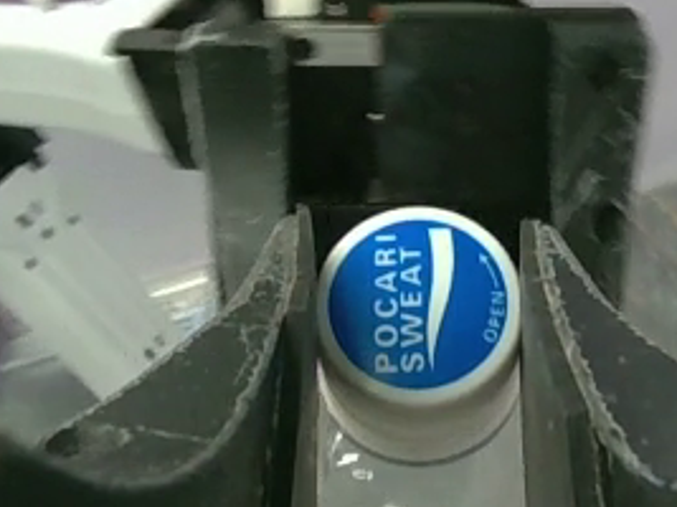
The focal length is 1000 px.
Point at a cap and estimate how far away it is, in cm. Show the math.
Position in the image: (419, 300)
Endpoints: (418, 206), (418, 460)
Span in the image = 460 - 206 = 254 px
True span ≈ 3.5 cm
Depth = focal length × true span / span in the image = 1000 × 3.5 / 254 = 13.8 cm
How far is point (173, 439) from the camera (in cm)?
7.5
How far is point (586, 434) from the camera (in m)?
0.076
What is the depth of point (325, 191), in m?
0.246
